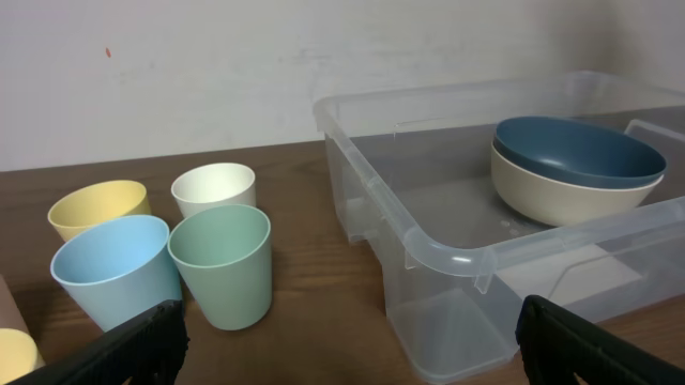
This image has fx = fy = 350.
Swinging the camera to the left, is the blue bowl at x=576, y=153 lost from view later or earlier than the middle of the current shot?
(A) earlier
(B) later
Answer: A
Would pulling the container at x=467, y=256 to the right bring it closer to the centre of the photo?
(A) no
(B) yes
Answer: A
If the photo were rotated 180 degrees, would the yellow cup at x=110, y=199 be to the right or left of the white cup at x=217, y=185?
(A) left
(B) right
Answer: B
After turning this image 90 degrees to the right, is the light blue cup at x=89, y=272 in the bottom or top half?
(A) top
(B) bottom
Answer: A
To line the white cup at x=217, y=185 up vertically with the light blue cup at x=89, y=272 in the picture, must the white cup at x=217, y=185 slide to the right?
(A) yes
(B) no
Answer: B
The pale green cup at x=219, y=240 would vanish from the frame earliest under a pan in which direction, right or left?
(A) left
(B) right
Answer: B
